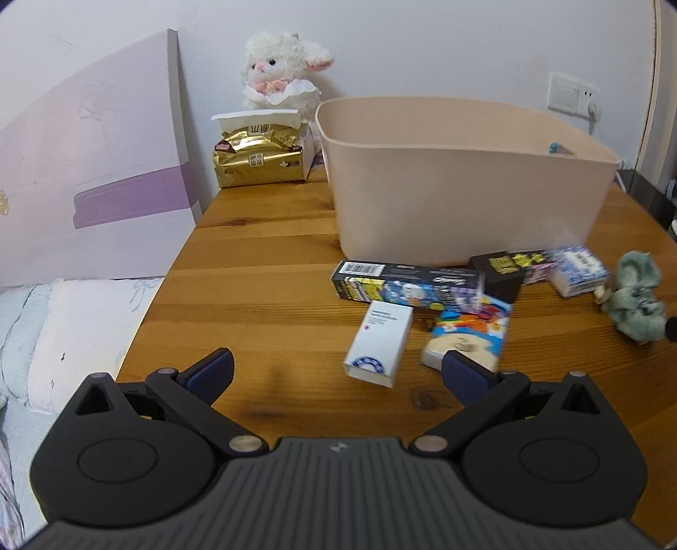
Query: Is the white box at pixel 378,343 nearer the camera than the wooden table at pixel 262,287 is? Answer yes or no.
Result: yes
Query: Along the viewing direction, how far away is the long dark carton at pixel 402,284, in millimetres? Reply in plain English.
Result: Seen from the camera, the long dark carton at pixel 402,284 lies at a depth of 214 mm.
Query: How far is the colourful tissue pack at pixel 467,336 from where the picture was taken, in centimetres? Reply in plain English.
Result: The camera sees the colourful tissue pack at pixel 467,336 at a depth of 19.3 cm.
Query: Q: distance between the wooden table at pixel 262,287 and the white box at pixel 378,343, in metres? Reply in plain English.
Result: The Euclidean distance from the wooden table at pixel 262,287 to the white box at pixel 378,343 measures 0.122 m.
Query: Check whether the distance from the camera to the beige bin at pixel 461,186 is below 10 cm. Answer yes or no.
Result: no
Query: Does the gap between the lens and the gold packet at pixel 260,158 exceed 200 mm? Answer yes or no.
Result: yes
